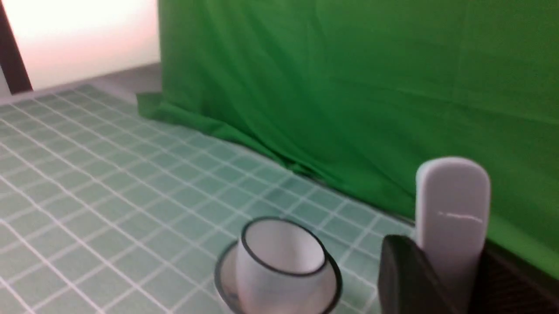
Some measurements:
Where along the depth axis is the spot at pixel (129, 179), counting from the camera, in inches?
20.5 in from the camera.
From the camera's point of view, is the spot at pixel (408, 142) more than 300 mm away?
yes
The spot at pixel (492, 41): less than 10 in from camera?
no
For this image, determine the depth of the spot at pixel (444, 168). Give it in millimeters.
Estimated at 105 mm.
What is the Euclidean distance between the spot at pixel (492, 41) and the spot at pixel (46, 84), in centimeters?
That's roughly 80.5 cm.
